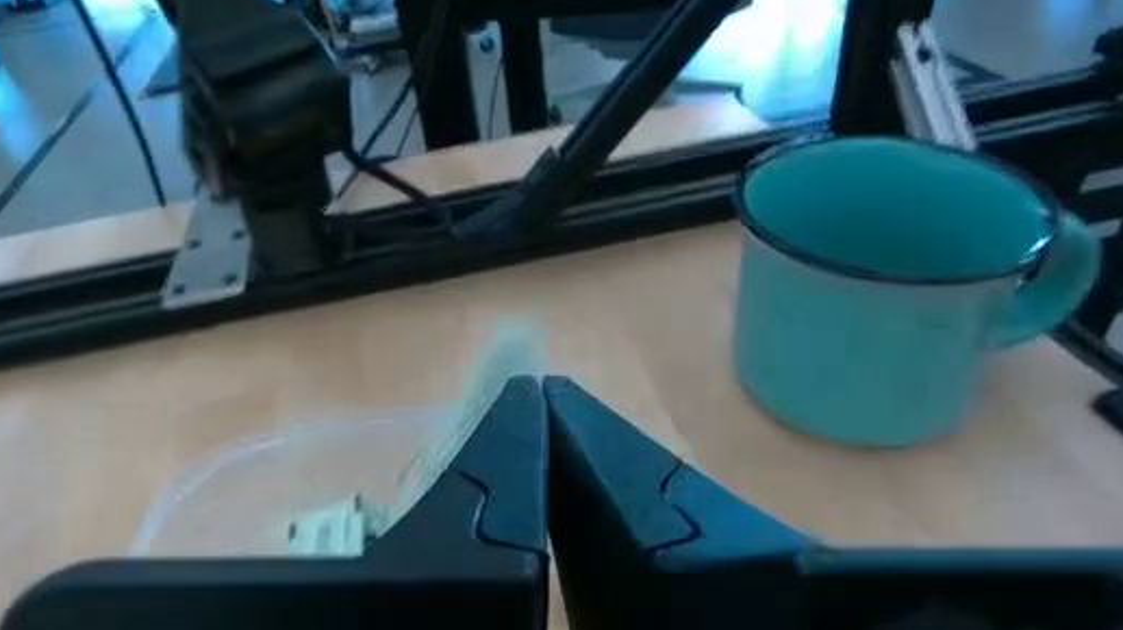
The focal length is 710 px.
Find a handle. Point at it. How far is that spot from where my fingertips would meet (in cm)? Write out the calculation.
Where the fingertips would meet: pixel (534, 400), depth ≈ 11.0 cm
Handle: pixel (1052, 287), depth ≈ 29.3 cm
Forward = object depth − fingertip depth = 29.3 − 11.0 = 18.3 cm
Right of the fingertips ≈ 23.5 cm
Down from the fingertips ≈ -1.5 cm
Total distance = √(forward² + right² + down²) = √(18.3² + 23.5² + (-1.5)²) = 29.8 cm
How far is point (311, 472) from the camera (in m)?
0.32
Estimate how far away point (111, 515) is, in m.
0.32
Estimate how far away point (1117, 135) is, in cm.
44.2
